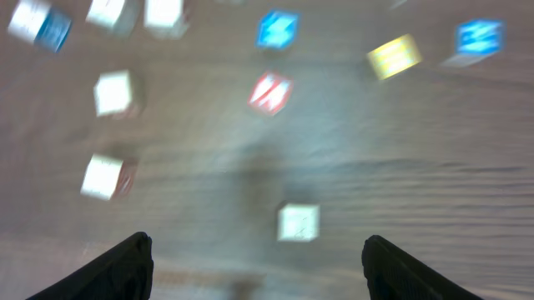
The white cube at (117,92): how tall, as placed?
3.2 centimeters
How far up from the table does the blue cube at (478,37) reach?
3.2 centimeters
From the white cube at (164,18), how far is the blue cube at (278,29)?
11.0 centimeters
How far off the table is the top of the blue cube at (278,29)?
3.4 centimeters
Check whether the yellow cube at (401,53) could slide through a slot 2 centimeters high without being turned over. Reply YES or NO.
NO
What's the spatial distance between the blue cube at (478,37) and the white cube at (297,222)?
23.8 centimeters
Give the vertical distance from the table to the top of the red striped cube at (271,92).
3.1 centimeters
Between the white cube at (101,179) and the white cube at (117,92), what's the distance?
8.3 centimeters
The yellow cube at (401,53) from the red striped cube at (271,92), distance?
12.5 centimeters
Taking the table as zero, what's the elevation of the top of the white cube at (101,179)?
3.2 centimeters
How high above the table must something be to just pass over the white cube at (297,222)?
2.9 centimeters
